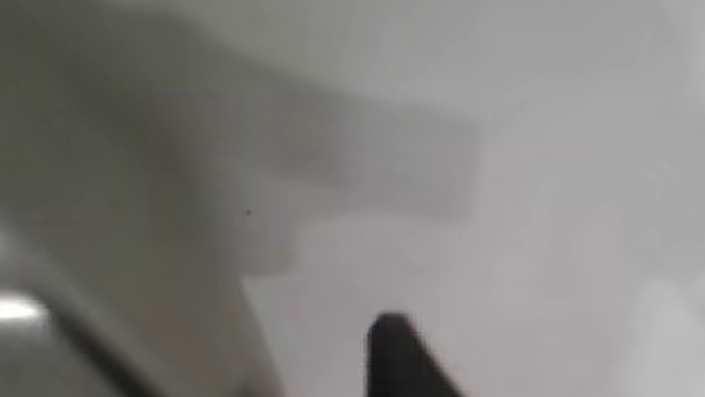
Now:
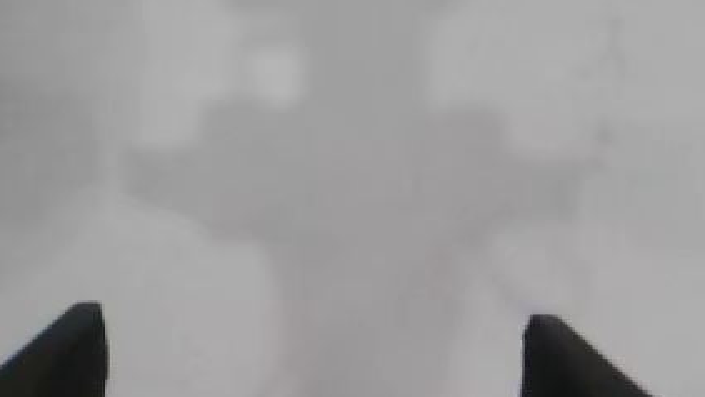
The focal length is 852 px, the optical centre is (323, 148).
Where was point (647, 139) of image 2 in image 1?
out of view
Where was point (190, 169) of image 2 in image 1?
out of view
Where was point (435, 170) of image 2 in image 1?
out of view
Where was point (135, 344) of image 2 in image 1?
out of view
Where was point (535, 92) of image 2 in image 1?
out of view
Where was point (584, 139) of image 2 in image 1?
out of view
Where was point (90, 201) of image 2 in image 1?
out of view
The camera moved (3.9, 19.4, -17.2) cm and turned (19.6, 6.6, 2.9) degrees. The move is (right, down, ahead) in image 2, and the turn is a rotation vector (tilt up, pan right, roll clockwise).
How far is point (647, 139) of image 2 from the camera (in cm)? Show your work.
In image 1: out of view, so can't triangulate
Estimated depth: about 35.0 cm
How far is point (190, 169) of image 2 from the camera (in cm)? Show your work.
In image 1: out of view, so can't triangulate
Estimated depth: about 35.6 cm
